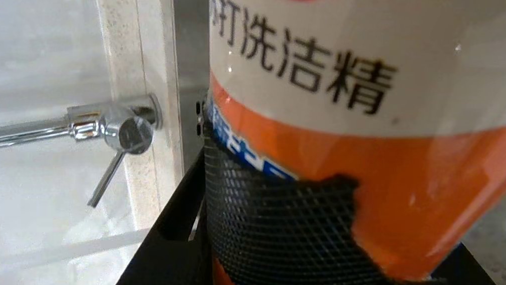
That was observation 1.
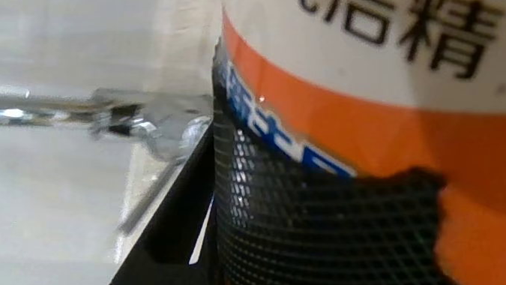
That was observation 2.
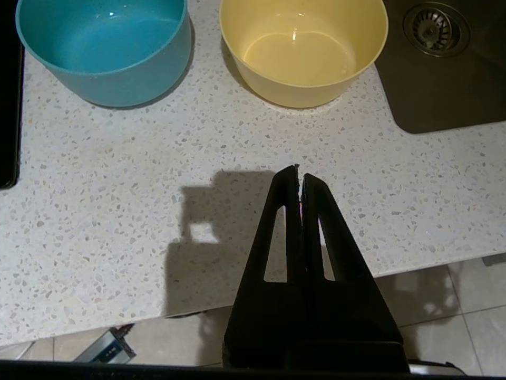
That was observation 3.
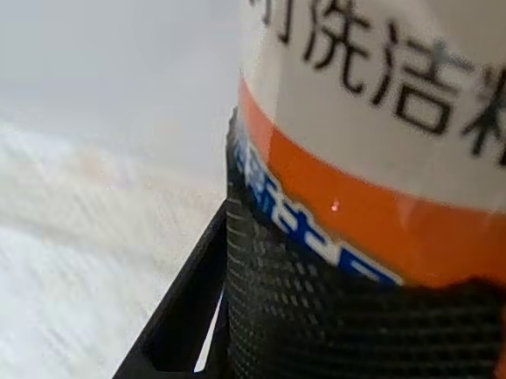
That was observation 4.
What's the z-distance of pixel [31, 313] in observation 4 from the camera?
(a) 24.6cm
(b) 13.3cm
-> a
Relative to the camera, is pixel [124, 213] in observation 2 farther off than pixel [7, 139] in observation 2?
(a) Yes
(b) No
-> a
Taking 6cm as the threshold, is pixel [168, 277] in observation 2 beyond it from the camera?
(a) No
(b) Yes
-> b
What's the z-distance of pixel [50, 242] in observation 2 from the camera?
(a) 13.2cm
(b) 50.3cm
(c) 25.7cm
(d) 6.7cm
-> b
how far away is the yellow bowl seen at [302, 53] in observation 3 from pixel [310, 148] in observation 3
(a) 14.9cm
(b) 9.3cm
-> b
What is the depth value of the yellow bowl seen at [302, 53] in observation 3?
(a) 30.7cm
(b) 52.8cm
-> a
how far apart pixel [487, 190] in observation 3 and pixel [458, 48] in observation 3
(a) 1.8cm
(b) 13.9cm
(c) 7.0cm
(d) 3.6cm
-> b
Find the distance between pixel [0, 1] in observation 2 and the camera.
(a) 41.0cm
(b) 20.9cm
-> a
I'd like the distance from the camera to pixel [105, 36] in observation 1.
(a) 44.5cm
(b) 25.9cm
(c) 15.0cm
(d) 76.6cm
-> a
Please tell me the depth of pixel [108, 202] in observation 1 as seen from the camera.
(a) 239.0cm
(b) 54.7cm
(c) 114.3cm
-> b
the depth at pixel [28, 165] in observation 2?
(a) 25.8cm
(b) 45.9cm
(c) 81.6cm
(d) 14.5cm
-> b
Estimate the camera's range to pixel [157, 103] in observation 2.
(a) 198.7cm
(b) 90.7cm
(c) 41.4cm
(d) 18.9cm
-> c
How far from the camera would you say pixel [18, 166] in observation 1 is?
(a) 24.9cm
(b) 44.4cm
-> b
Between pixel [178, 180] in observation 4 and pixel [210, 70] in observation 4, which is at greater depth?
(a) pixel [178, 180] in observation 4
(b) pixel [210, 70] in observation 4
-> a
